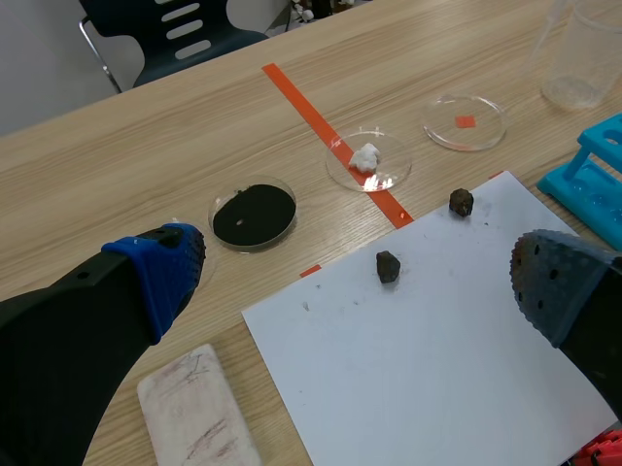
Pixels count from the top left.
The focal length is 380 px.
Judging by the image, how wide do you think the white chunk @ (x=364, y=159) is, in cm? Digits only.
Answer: 2.7
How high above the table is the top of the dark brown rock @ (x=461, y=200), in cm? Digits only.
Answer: 2.0
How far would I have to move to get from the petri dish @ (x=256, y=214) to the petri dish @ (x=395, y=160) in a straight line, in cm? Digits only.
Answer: 16.0
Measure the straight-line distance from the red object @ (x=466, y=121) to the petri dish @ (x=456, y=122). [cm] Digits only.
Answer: 1.1
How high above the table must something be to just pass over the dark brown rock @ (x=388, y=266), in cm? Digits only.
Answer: 2.0
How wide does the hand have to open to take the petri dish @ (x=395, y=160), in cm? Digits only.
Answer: 9.2
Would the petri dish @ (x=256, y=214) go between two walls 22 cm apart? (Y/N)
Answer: Y
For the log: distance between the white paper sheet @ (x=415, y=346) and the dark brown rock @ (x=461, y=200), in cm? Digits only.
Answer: 14.4
